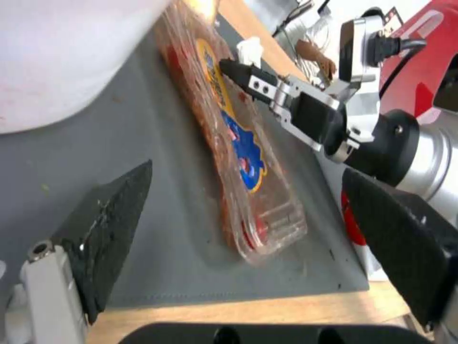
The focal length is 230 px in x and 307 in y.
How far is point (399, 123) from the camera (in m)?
0.212
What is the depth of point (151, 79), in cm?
21.6
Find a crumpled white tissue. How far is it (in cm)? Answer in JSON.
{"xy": [250, 48], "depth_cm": 38.0}
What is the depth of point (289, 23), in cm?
205.5
